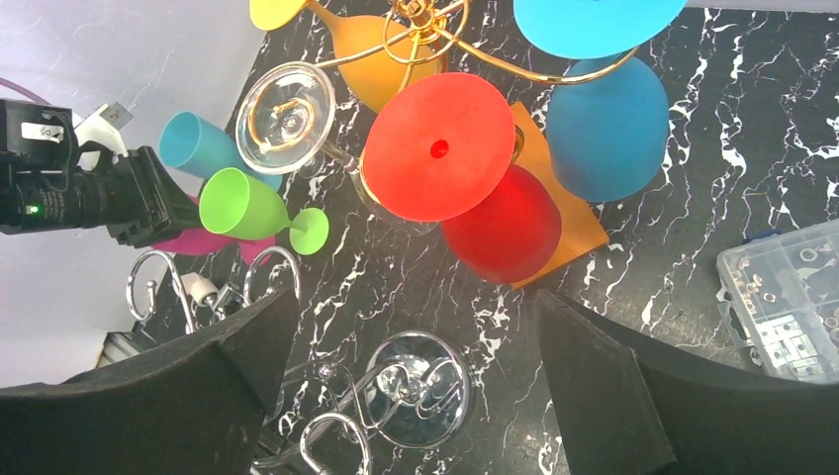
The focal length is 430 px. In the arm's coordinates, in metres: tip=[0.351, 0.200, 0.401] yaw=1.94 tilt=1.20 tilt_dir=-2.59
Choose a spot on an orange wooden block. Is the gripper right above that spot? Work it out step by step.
Orange wooden block: pixel (584, 237)
Where the gripper would land: (556, 344)
Error right in the picture ≈ 0.043 m
Error up in the picture ≈ 0.114 m
Picture right, in the arm's axes = (cos(yaw), sin(yaw)) = (cos(1.94), sin(1.94)) = (-0.361, 0.933)
Picture up, in the arm's axes = (-sin(yaw), cos(yaw)) = (-0.933, -0.361)
Move = error right * picture right + error up * picture up = 0.043 * (-0.361, 0.933) + 0.114 * (-0.933, -0.361) = (-0.122, -0.001) m
New position = tip + move = (0.351, 0.200) + (-0.122, -0.001) = (0.229, 0.199) m
Length of the move = sqrt((-0.122)^2 + (-0.001)^2) = 0.122 m
Lined up (within 0.02 m)? 0.122 >= 0.02, so no
